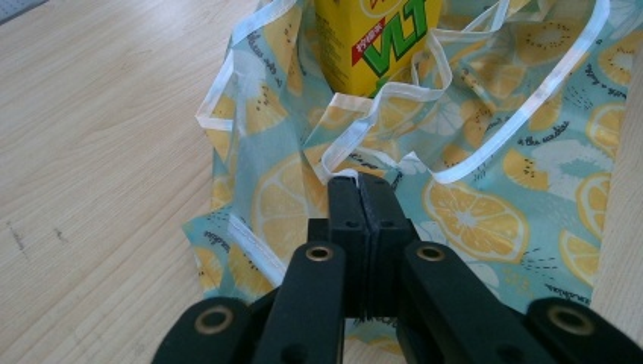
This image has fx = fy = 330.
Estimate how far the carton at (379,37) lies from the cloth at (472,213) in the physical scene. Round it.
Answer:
11cm.
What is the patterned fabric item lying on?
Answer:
It is lying on a pale wood-grain surface.
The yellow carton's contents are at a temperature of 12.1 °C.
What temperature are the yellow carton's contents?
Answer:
12.1 °C
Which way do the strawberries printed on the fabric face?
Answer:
The fabric isn't printed with strawberries; it shows lemons and lemon slices.
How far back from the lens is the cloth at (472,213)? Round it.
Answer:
17cm.
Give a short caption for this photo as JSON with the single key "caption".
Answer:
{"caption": "A black gripper at a lemon-patterned fabric bag with a yellow carton on a wood-grain surface"}
